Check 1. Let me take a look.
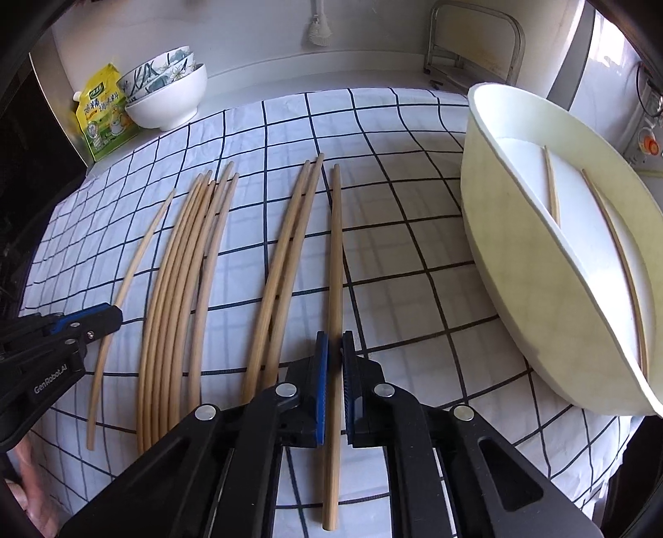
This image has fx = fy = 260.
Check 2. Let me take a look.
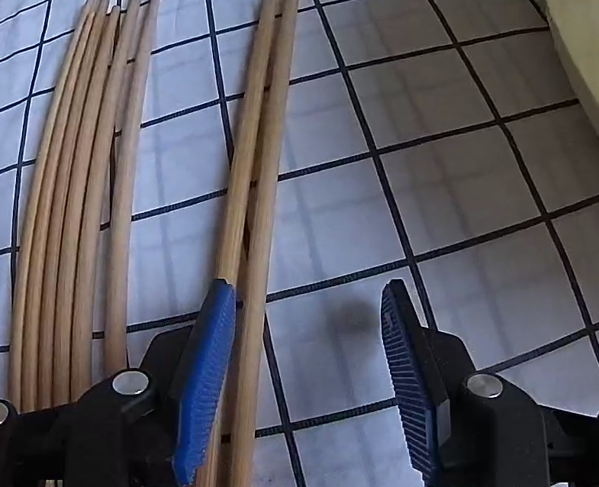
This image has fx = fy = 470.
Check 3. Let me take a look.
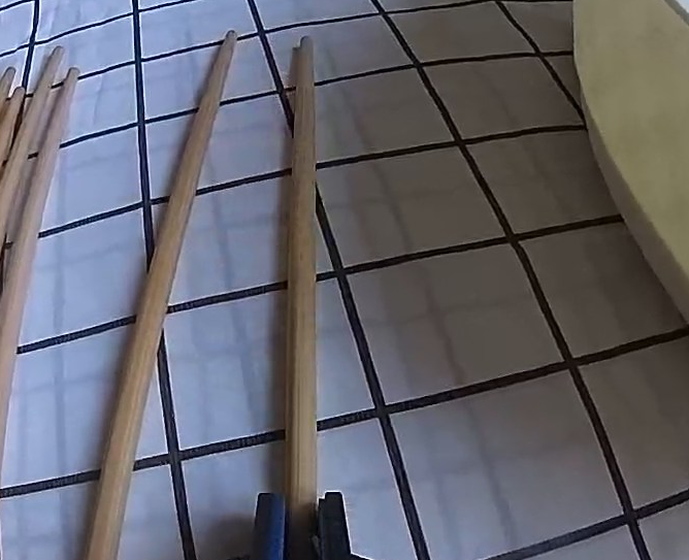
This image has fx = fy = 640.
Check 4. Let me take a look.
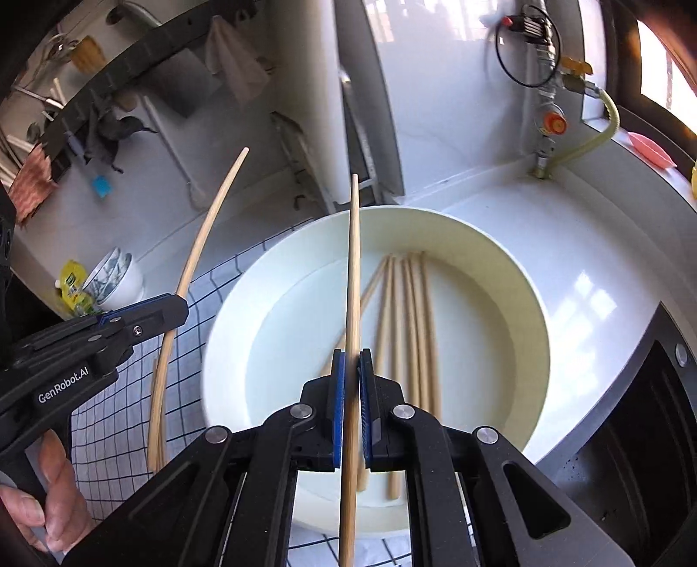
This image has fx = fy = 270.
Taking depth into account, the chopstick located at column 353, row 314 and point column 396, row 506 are 156 mm apart.
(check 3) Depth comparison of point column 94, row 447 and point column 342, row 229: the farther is point column 342, row 229.
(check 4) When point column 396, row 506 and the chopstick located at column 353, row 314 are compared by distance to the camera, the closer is the chopstick located at column 353, row 314.
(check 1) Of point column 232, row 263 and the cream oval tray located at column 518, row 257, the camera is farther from point column 232, row 263.
